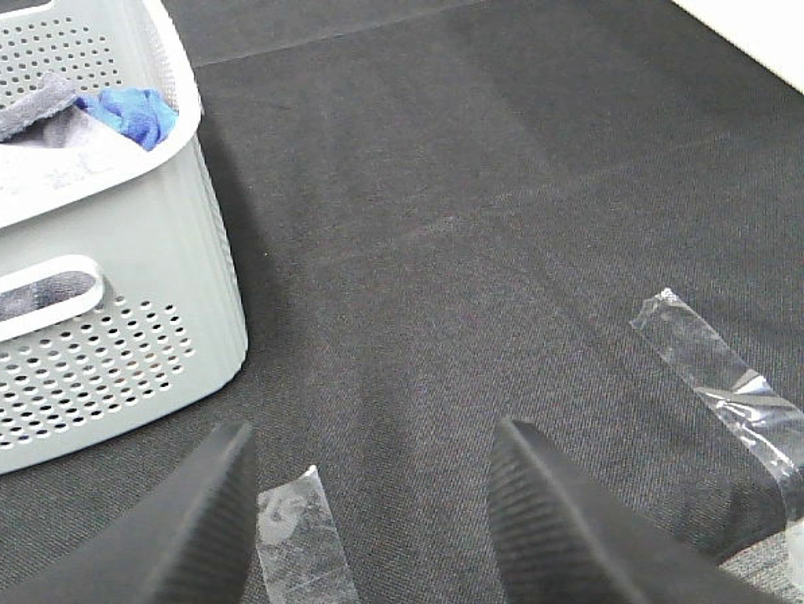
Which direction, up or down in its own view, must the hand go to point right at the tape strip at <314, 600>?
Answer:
down
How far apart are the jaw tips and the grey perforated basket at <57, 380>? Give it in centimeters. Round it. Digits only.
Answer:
30
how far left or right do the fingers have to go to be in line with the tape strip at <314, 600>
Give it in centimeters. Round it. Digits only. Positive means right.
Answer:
-3
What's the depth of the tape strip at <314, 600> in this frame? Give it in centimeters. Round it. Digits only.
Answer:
36
